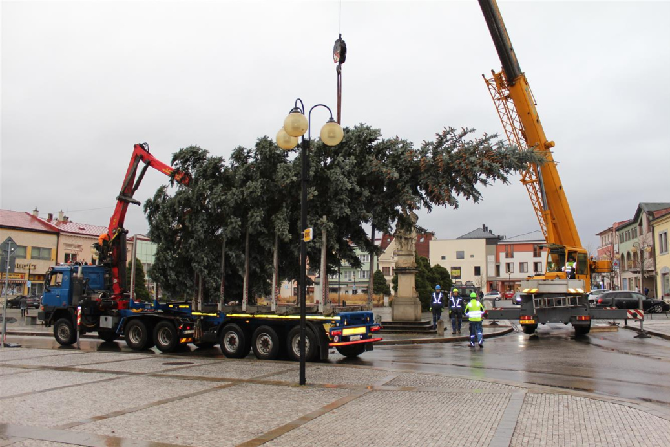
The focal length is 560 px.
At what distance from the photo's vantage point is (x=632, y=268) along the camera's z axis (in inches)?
2357

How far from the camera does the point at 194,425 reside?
23.0 ft

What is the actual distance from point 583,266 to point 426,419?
58.2 feet

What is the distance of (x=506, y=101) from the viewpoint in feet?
83.0

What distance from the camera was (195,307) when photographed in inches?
883

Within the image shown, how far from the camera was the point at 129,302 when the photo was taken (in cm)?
1868

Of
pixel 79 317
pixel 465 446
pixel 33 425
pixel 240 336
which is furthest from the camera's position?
pixel 79 317

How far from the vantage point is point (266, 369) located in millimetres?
12243

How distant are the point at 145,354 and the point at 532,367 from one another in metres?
10.2

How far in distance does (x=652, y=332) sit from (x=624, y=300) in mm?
15320

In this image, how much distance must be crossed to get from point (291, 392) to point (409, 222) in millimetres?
13276

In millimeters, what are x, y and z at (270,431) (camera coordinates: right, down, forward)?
(-765, 2463, 6661)

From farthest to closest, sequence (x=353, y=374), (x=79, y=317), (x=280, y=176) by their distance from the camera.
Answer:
(x=280, y=176), (x=79, y=317), (x=353, y=374)

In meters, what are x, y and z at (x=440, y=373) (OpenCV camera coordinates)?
(2.12, 3.00, 11.26)

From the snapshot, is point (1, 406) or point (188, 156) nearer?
point (1, 406)

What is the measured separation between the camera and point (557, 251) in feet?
74.3

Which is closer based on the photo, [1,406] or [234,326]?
[1,406]

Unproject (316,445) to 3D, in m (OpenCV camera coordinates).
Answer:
(-0.20, 2.39, 6.08)

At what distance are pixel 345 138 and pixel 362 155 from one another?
3.14 feet

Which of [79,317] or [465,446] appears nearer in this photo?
[465,446]

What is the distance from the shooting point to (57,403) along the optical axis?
850 centimetres

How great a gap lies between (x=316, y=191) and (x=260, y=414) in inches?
540

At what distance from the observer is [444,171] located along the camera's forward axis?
2006 cm
